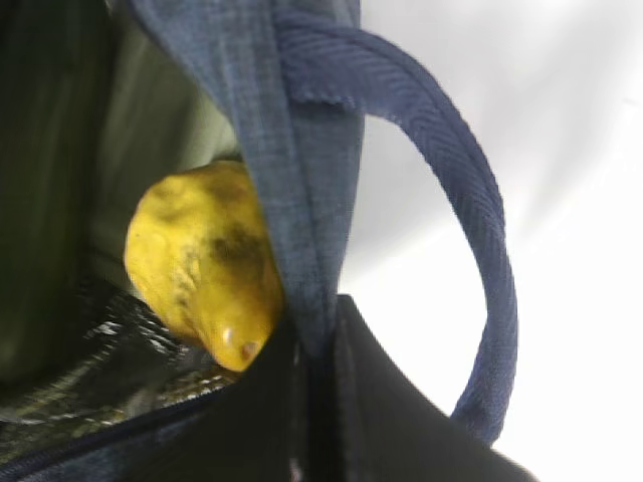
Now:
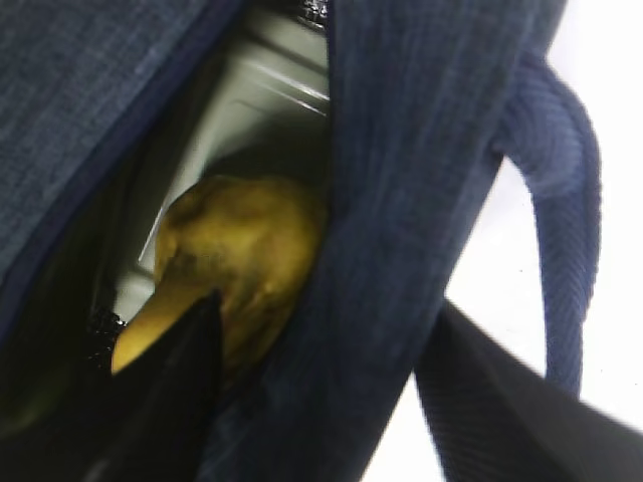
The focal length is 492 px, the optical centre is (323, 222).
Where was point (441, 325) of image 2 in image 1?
on the gripper
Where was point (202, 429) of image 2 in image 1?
on the gripper
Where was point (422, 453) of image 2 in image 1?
out of view
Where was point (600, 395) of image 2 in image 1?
out of view
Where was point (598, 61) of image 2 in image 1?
out of view
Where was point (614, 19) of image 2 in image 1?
out of view
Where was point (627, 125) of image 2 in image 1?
out of view
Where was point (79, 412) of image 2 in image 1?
on the gripper
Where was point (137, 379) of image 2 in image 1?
on the gripper
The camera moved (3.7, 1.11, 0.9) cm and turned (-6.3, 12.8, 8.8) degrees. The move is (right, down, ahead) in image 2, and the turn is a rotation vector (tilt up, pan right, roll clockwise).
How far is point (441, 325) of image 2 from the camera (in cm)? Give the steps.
Same point in image 1: it moves with the camera, so can't triangulate
Depth by eye ≈ 10.3 cm
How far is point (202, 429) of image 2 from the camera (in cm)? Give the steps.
Same point in image 1: it moves with the camera, so can't triangulate
Depth by eye ≈ 10.3 cm
